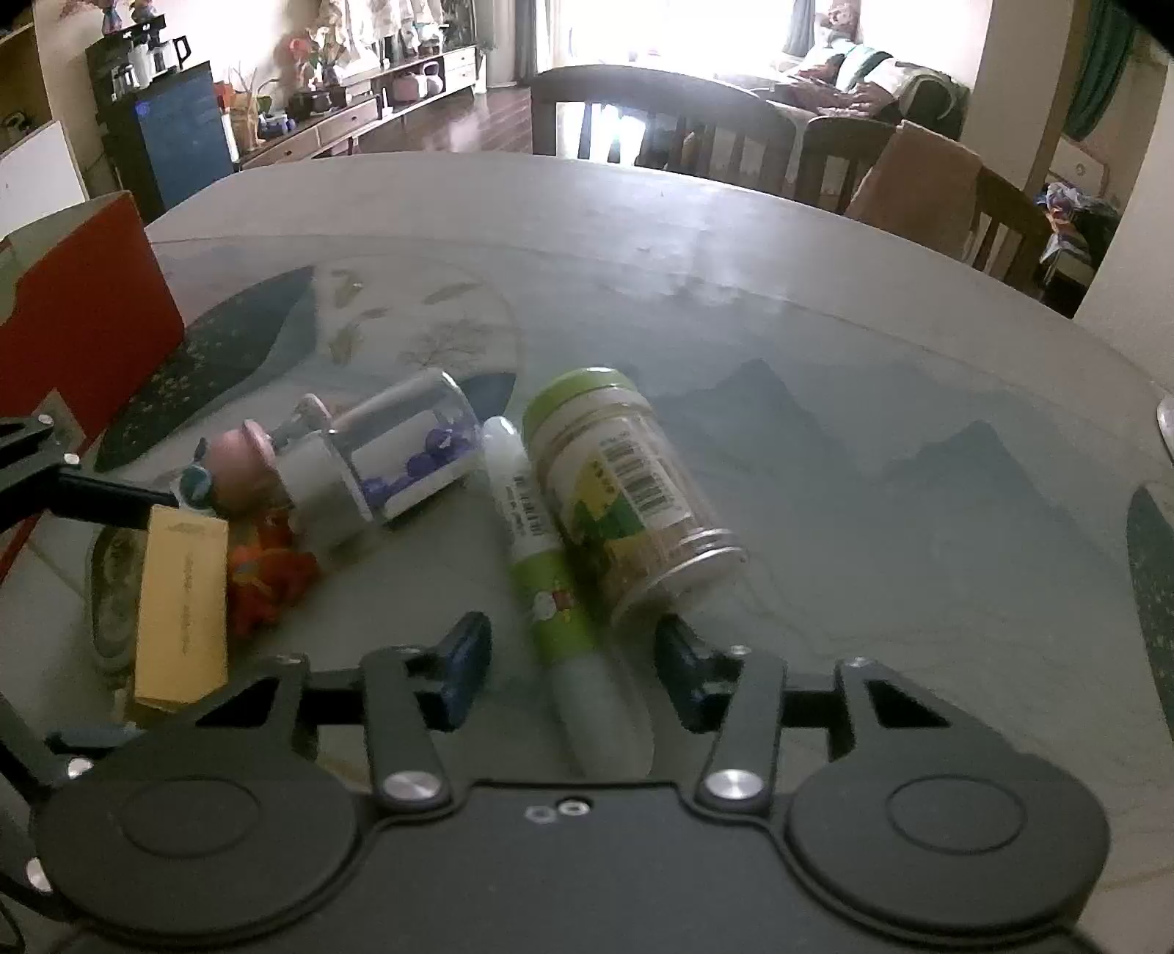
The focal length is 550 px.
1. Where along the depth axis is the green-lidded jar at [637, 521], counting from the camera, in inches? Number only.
6
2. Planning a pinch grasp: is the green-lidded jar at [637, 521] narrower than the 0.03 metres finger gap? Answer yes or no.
No
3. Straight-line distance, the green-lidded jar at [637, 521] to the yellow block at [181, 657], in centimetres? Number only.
14
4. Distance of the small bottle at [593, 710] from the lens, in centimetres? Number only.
14
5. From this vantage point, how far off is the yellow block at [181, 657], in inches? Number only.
5
